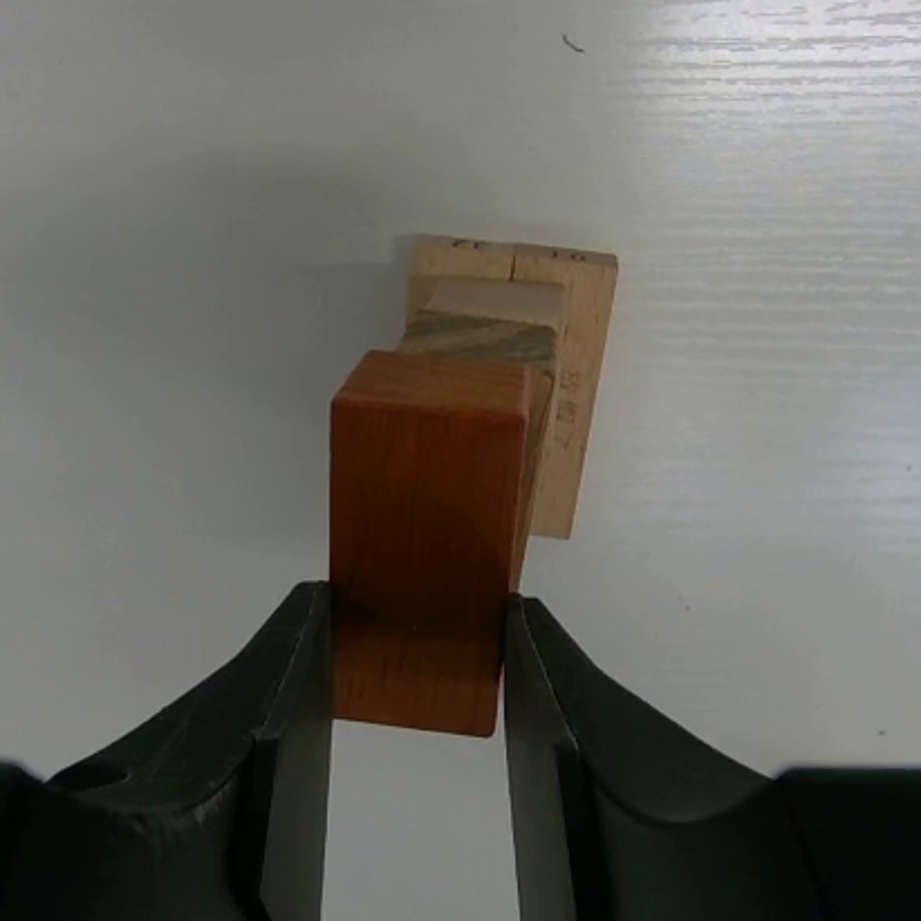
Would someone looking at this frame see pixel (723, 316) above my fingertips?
yep
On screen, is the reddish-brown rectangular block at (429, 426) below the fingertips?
nope
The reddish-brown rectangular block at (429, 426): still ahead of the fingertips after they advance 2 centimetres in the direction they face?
nope
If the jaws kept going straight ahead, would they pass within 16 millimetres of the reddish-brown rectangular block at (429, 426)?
nope
